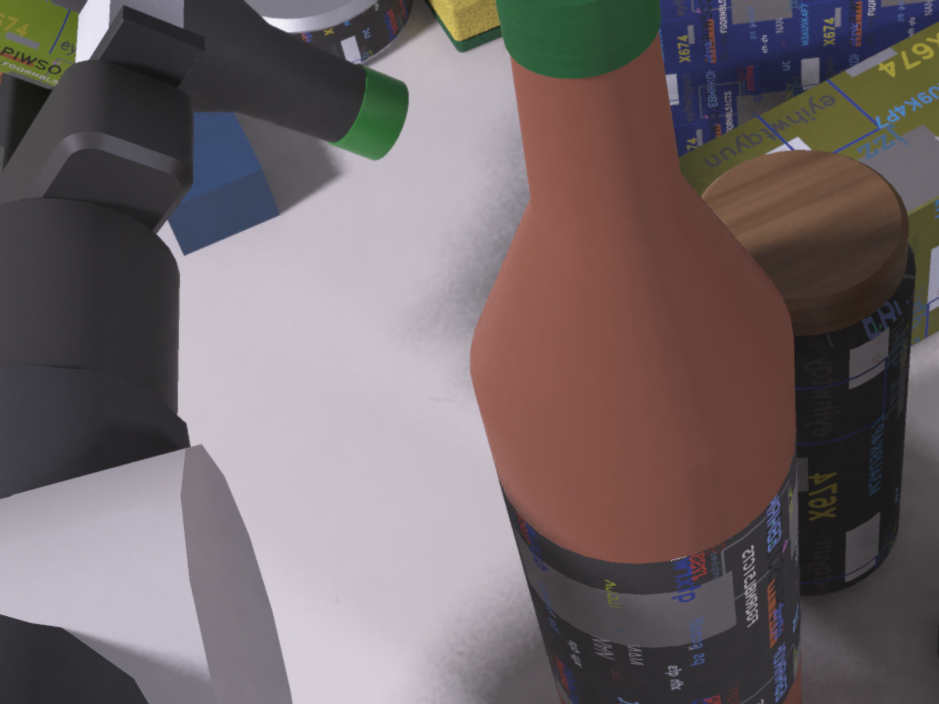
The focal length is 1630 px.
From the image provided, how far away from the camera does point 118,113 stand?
16.83 inches

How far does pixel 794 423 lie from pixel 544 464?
69 mm

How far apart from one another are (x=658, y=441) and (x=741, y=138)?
24.3cm

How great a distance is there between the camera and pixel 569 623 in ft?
1.405

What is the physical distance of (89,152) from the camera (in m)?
0.421

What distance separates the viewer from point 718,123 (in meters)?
0.647

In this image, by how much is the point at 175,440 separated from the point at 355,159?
1.038ft

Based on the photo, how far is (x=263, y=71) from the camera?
53.8cm

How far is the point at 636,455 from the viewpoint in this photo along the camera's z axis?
0.357 m

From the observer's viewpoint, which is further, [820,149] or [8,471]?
[820,149]

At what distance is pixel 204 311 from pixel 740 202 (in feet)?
0.940

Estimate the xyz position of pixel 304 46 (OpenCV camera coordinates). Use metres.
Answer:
(-0.056, -0.103, 0.551)

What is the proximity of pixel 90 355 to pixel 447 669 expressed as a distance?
198 millimetres

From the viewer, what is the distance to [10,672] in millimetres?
316

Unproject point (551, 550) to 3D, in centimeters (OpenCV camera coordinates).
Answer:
(2.0, 4.9, 40.0)

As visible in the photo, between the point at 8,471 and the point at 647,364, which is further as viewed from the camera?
the point at 8,471

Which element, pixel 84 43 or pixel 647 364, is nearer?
pixel 647 364

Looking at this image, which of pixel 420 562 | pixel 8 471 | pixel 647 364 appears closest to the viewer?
pixel 647 364

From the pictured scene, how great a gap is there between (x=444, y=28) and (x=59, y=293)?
1.219 feet

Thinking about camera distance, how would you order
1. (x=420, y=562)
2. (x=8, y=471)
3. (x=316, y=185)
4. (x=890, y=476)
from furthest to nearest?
(x=316, y=185)
(x=420, y=562)
(x=890, y=476)
(x=8, y=471)

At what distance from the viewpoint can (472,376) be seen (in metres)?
0.384

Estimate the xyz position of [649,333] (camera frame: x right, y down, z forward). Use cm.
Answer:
(3.8, -0.4, 34.3)

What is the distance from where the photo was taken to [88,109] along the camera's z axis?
42.4 centimetres
